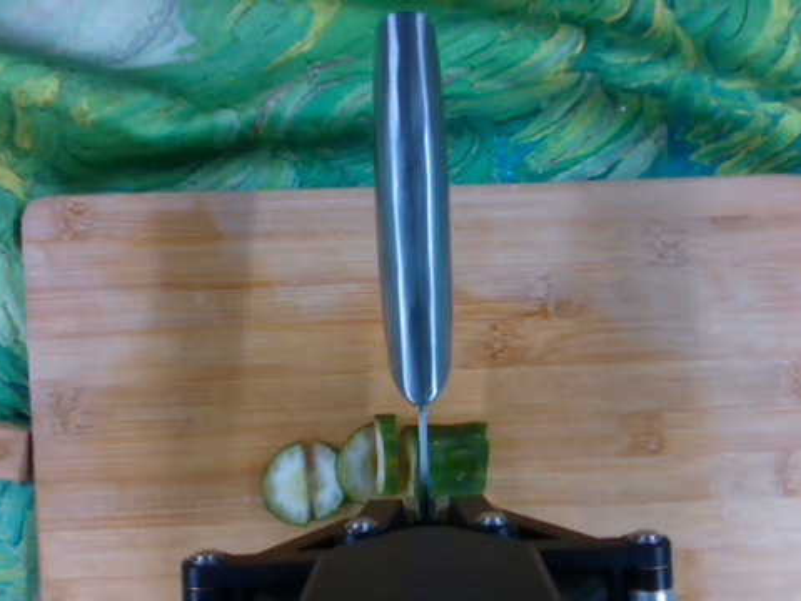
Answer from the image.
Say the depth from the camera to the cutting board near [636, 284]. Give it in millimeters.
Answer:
319 millimeters.
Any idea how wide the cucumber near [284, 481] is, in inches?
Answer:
0.7 inches.
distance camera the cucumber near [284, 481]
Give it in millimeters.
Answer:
311 millimeters.
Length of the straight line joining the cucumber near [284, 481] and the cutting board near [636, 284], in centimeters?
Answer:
16.8 centimeters.
